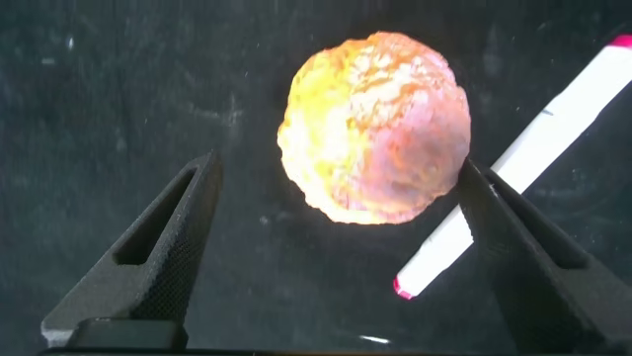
A string stretched from the spot at [211, 22] to the spot at [316, 98] would measure 7.0 cm.
A straight line from the spot at [472, 72] to the spot at [473, 133] would be 2.8 cm long.
The z-distance from the camera to the spot at [472, 72] is 14.1 cm.
